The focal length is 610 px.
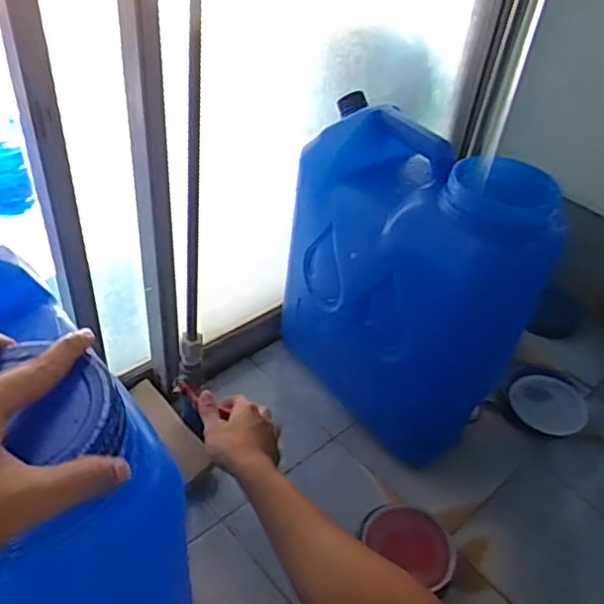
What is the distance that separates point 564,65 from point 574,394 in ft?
2.06

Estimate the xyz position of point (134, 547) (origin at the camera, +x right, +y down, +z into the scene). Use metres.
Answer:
(-0.107, 0.157, 0.390)

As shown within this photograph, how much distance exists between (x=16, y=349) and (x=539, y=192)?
0.56 metres

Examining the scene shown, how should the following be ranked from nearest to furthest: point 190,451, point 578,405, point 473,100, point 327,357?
point 190,451 < point 327,357 < point 578,405 < point 473,100

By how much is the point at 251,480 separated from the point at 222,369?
445mm

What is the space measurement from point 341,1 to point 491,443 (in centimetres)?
83.2

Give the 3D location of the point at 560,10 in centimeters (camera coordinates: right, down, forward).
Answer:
(48.1, -54.1, 113.4)

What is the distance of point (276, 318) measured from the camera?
1033 millimetres

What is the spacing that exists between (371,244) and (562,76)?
0.73 metres

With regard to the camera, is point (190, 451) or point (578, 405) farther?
point (578, 405)

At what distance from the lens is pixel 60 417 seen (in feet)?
1.10

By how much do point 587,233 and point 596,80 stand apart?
307 millimetres

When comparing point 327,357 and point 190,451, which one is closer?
point 190,451

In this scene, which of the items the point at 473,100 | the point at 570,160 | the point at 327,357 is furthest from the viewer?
the point at 570,160

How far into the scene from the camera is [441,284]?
0.69m

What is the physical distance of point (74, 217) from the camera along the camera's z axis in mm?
664

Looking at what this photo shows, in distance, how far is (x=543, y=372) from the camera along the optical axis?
1091 mm

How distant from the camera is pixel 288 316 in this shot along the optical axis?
3.228 ft

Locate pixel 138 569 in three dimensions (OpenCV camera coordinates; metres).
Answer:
(-0.110, 0.180, 0.411)

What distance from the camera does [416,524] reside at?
2.530 ft

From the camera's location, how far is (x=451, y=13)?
1.08m

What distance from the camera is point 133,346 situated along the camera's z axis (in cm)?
87.4

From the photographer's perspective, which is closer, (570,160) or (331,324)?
(331,324)
